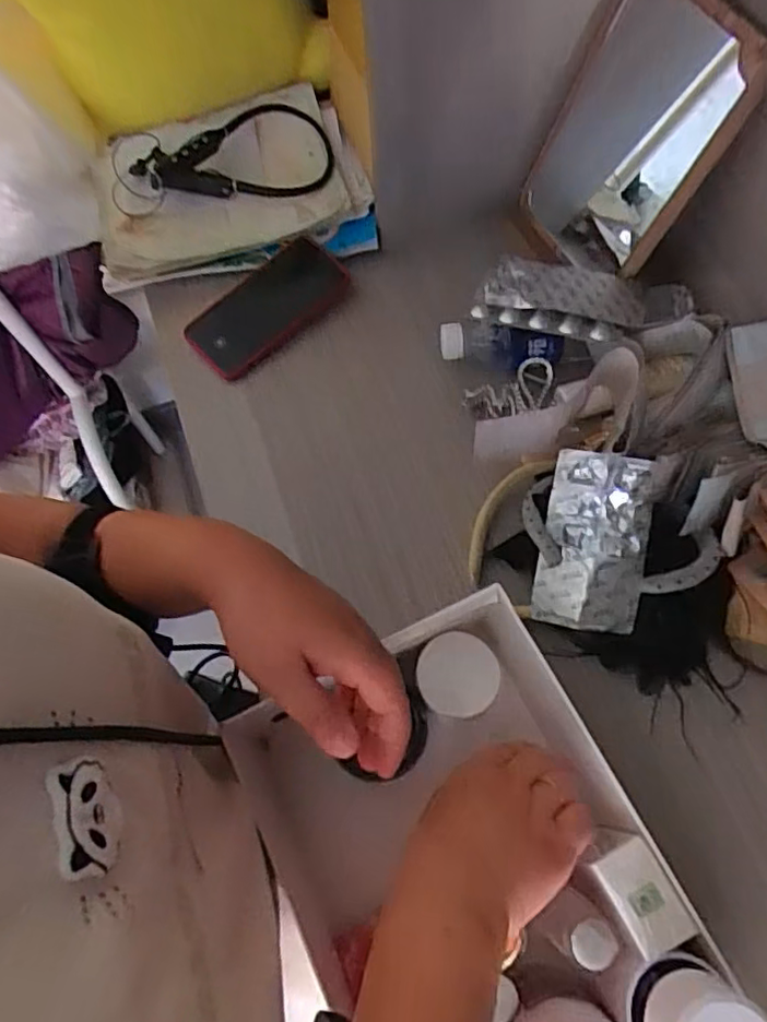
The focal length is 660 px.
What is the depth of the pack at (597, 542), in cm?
50.2
